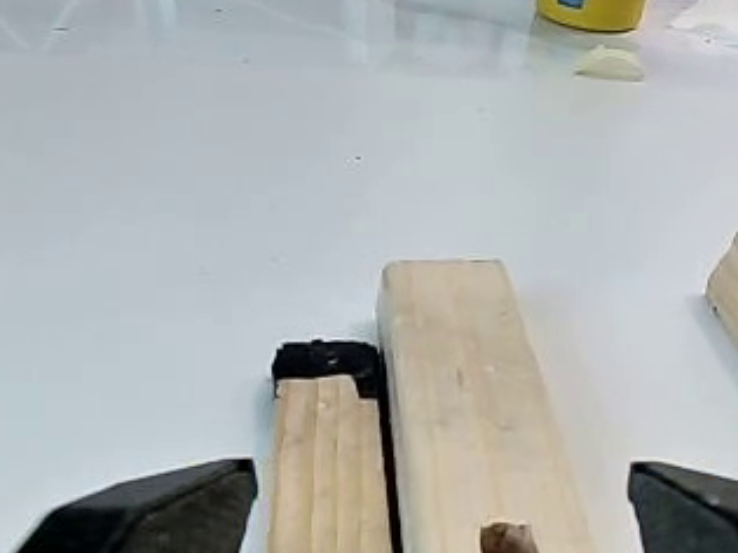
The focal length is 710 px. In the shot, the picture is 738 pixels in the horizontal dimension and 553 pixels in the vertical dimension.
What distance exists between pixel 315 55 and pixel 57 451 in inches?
10.92

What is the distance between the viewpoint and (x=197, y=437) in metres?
0.167

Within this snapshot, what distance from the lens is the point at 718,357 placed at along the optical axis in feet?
0.661

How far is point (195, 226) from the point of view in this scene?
247 millimetres

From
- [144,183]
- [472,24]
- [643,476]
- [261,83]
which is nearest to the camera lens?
[643,476]

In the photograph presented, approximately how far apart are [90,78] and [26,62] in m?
0.033

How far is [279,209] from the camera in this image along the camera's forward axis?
0.852 ft

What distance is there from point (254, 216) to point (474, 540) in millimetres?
159

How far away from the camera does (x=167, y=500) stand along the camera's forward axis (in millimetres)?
75

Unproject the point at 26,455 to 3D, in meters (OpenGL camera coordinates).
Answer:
(-0.076, -0.040, -0.161)

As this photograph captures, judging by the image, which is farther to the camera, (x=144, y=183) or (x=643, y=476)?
(x=144, y=183)

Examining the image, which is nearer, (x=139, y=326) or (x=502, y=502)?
(x=502, y=502)

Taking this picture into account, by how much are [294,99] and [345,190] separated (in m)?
0.086

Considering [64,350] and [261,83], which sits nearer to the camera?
[64,350]

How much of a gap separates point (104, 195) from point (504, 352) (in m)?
0.158

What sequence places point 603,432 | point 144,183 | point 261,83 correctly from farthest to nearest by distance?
point 261,83 > point 144,183 > point 603,432

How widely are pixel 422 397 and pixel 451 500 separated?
29 mm

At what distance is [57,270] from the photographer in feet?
0.727

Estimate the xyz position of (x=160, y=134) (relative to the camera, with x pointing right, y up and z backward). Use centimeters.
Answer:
(-8.0, 5.2, -30.3)

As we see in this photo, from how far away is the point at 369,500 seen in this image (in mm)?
141

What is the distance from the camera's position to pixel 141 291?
21.5 centimetres

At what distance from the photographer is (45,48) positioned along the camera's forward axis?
0.374 meters

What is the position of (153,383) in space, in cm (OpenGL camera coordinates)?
(-5.4, -2.7, -18.2)
